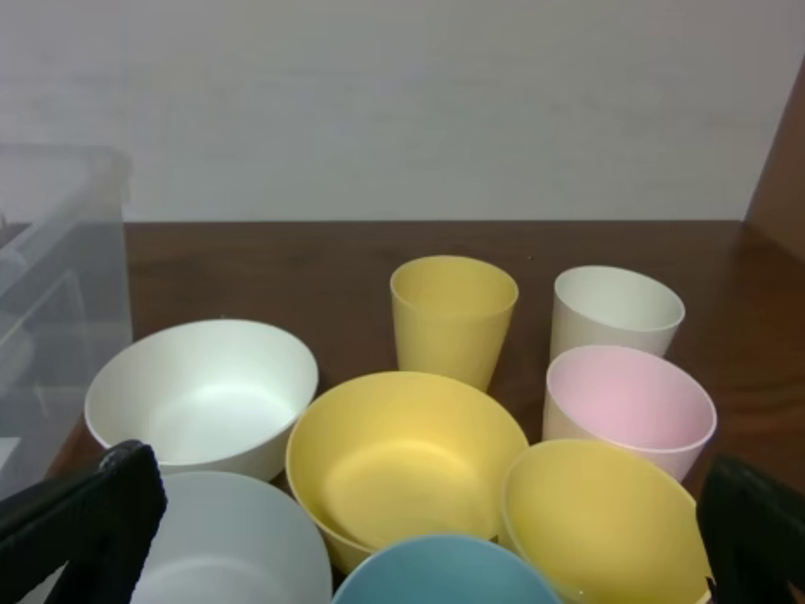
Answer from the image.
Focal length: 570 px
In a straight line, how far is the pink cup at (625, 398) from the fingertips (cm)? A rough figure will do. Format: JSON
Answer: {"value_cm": 24}
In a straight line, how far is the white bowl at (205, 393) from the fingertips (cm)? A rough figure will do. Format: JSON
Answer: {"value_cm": 30}
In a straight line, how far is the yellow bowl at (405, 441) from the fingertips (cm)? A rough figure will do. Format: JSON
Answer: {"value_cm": 25}
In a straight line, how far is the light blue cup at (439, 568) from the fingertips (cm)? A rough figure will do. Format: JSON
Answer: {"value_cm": 12}
